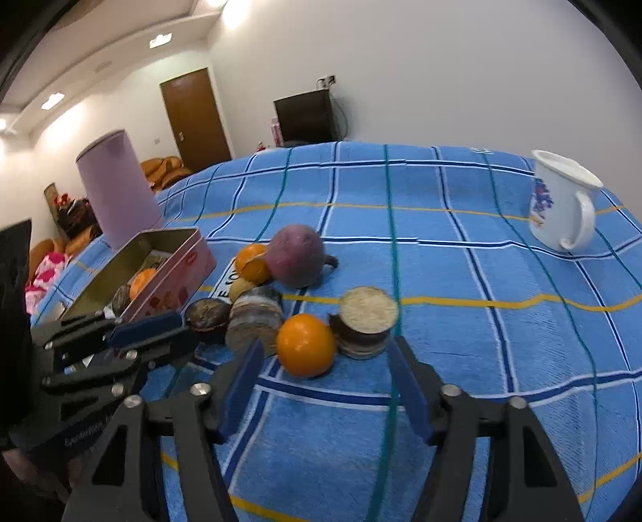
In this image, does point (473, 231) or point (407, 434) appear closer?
point (407, 434)

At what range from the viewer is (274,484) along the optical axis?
0.094m

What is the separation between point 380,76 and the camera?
109.3cm

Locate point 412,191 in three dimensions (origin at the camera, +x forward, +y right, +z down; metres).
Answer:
(0.301, 0.118, -0.114)

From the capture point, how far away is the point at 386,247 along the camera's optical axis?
0.229 meters

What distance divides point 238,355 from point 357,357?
7.9 centimetres

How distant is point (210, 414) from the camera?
2.59 inches

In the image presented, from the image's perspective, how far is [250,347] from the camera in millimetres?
104

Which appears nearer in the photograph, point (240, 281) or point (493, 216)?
point (240, 281)

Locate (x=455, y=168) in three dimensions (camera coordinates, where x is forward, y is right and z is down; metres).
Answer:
(0.280, 0.180, -0.148)

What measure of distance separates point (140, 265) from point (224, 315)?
9.35 inches

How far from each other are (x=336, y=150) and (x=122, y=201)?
39.1 cm

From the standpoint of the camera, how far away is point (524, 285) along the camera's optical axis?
15.7 cm

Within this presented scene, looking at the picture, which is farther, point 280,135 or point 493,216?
point 280,135

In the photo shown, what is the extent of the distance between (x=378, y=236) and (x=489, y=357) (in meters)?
0.160

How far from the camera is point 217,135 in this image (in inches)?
137.68

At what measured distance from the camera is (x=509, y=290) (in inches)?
6.32
